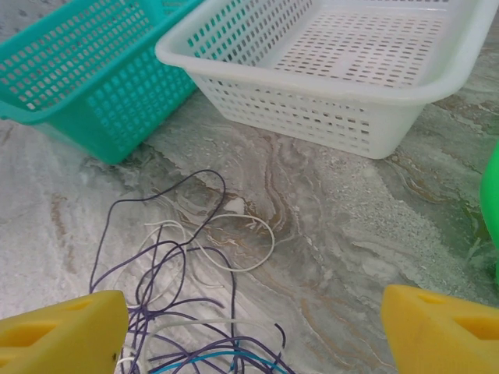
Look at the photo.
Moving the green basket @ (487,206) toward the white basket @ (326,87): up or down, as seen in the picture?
Up
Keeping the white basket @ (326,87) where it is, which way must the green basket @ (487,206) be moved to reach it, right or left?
Left
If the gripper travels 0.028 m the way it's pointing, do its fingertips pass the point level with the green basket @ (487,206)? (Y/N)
N
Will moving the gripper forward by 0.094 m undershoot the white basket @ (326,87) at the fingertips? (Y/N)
Y
